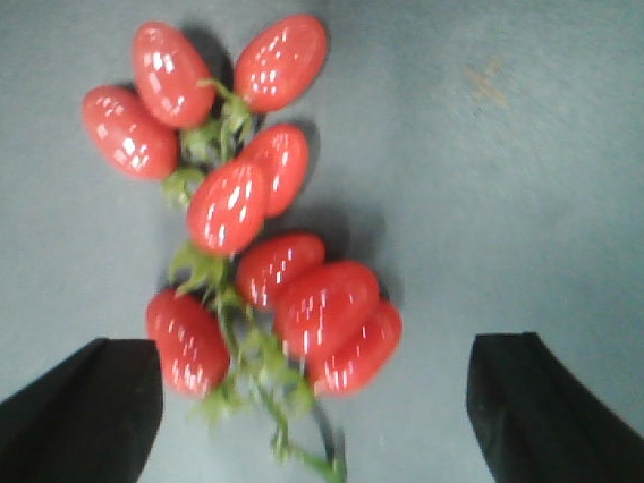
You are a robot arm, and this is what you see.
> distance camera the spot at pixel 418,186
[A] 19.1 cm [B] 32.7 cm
A
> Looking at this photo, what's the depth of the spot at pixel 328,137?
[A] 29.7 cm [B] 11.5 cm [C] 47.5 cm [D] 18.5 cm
D
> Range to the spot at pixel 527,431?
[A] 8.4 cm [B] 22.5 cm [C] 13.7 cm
A
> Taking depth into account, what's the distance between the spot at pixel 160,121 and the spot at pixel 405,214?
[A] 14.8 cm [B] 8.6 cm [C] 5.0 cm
B
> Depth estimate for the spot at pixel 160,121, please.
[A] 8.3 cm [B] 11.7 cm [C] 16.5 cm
C
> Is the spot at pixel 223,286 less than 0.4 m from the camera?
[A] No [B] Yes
B
